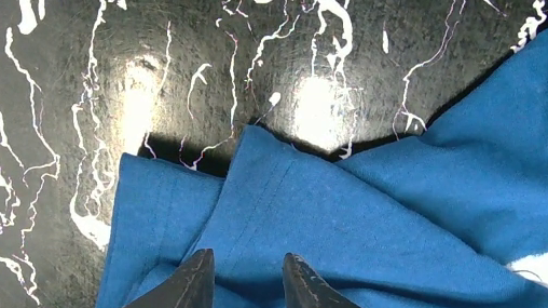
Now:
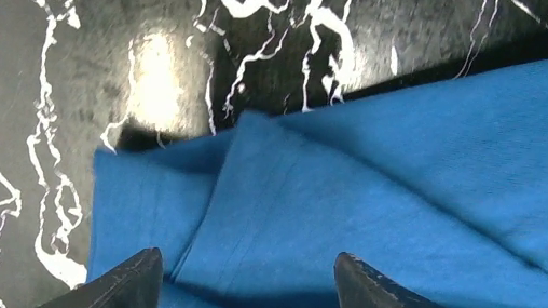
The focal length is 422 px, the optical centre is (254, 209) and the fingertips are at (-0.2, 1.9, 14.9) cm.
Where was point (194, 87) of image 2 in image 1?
[221, 61]
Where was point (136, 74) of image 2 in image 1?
[172, 49]
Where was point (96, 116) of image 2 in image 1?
[134, 86]
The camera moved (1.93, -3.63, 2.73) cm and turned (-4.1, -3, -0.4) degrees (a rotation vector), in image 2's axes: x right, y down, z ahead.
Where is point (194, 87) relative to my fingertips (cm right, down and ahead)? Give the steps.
Same point in image 1: (221, 61)
Lens distortion: small
Corrected for the turn = (221, 61) rotated by (4.1, 3, 0.4) degrees = (244, 26)
Disparity in y = 26 - 87 = -61 px
Pixels from centre = 26 - 209 = -183 px
Depth = (focal length * move down - pixels from centre * move ahead) / disparity = (422 * (-3.63) - (-183) * 2.73) / (-61) = (-1531.86 - (-499.59)) / (-61) = -1032.27 / (-61) = 16.9 cm
Right of the camera = (x - centre x) * depth / focal length = (194 - 254) * 16.9 / 422 = -2.4 cm
Down from the camera = (y - centre y) * depth / focal length = (87 - 209) * 16.9 / 422 = -4.9 cm
Offset = (right, down, depth) - fingertips = (-2.4, -4.9, 16.9) - (-0.2, 1.9, 14.9) = (-2.2, -6.8, 2.0) cm
Would the fingertips close on that exact spot? no
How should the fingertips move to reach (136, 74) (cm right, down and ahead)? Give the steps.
Same point in image 1: (172, 49)
Lens distortion: small
Corrected for the turn = (172, 49) rotated by (4.1, 3, 0.4) degrees = (194, 15)
Disparity in y = 15 - 74 = -59 px
Pixels from centre = 15 - 209 = -194 px
Depth = (focal length * move down - pixels from centre * move ahead) / disparity = (422 * (-3.63) - (-194) * 2.73) / (-59) = (-1531.86 - (-529.62)) / (-59) = -1002.24 / (-59) = 17.0 cm
Right of the camera = (x - centre x) * depth / focal length = (136 - 254) * 17.0 / 422 = -4.8 cm
Down from the camera = (y - centre y) * depth / focal length = (74 - 209) * 17.0 / 422 = -5.4 cm
Offset = (right, down, depth) - fingertips = (-4.8, -5.4, 17.0) - (-0.2, 1.9, 14.9) = (-4.6, -7.3, 2.1) cm
Would the fingertips close on that exact spot? no
